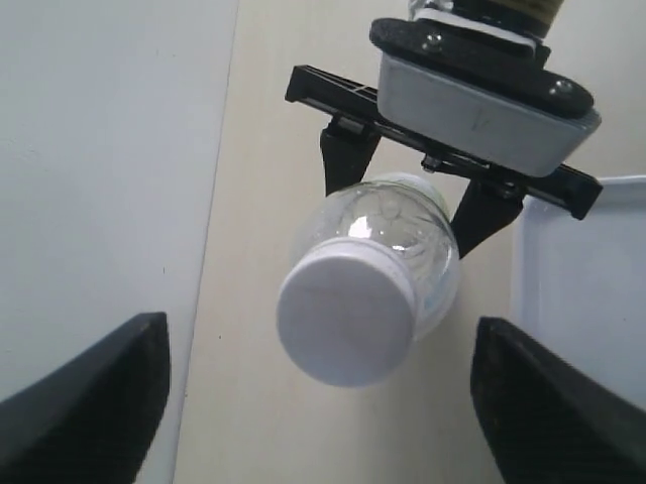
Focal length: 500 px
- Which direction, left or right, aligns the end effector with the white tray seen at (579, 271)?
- Right
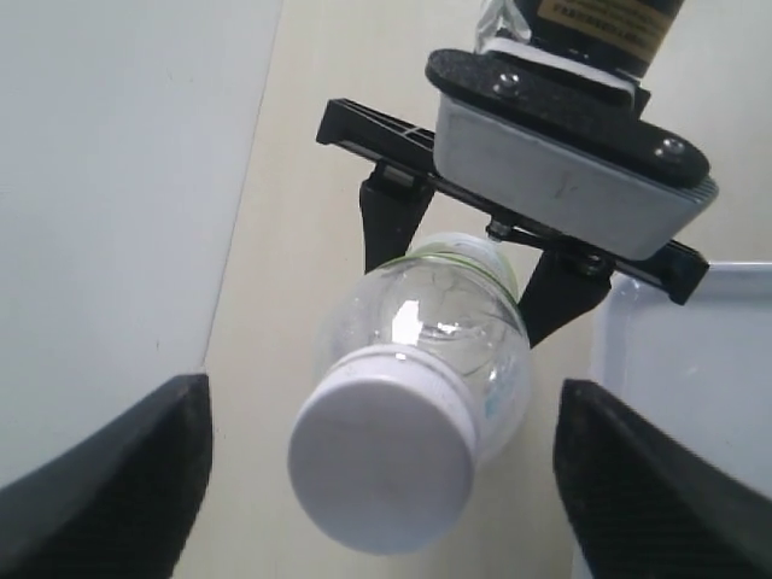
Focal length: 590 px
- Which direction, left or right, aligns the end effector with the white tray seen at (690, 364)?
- Right
